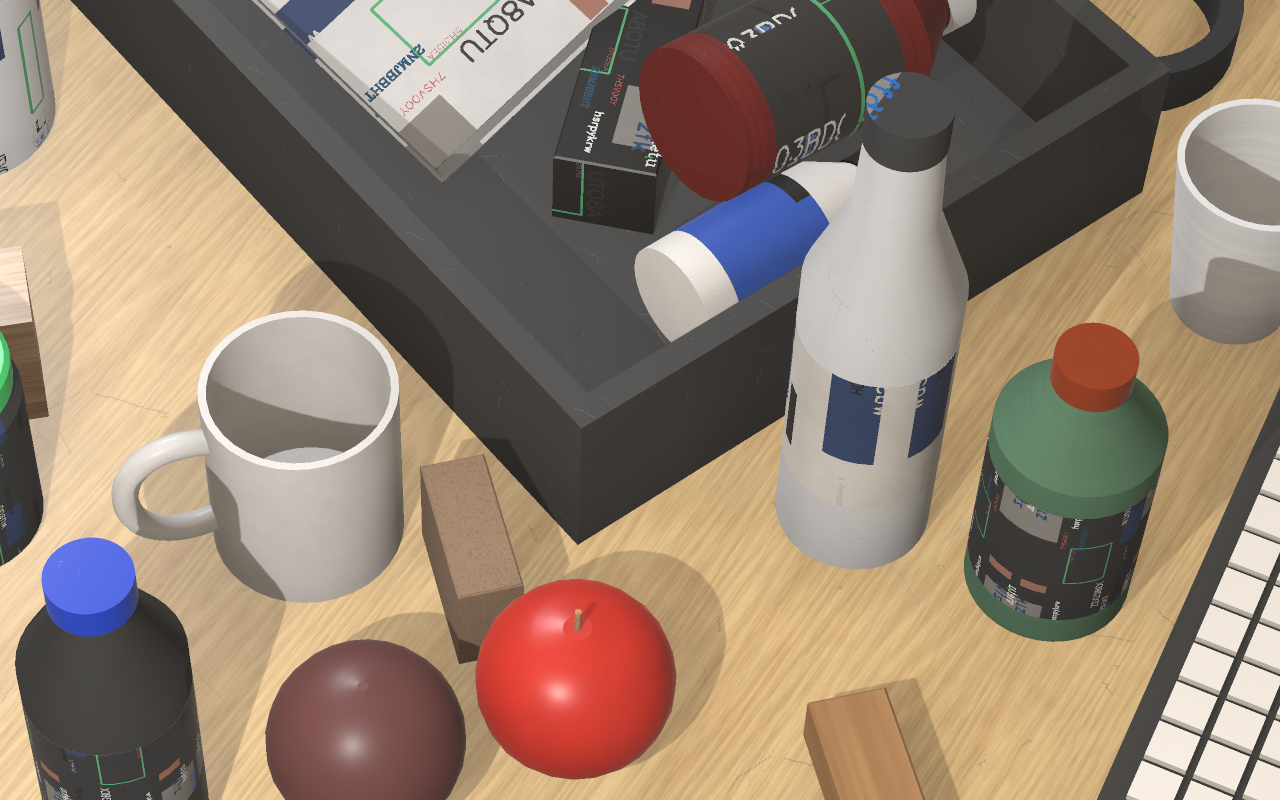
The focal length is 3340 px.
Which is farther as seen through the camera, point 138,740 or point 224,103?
point 224,103

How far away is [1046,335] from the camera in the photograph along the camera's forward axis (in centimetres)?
135.4

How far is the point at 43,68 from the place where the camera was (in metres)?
1.37

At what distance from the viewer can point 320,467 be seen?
1.20 metres

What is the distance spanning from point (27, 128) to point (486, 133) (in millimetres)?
189

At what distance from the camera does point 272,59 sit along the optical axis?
1427 millimetres

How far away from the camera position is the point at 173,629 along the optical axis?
1113 mm

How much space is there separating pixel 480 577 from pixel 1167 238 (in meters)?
0.35

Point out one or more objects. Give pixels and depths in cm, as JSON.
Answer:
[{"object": "cup", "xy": [1218, 244], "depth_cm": 130.0}, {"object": "box", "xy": [467, 549], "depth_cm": 122.5}]

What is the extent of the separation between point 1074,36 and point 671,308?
20.4 cm

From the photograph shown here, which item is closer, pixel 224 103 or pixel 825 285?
pixel 825 285

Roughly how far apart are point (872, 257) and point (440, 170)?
0.28m

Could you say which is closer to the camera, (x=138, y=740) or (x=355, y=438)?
(x=138, y=740)

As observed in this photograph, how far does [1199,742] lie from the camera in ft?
4.01

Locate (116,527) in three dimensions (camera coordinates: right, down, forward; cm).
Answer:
(-20.1, 4.9, 128.1)

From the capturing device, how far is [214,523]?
1.25 m

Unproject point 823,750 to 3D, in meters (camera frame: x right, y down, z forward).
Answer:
(0.066, 0.126, 1.204)

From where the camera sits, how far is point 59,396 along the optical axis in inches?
51.89
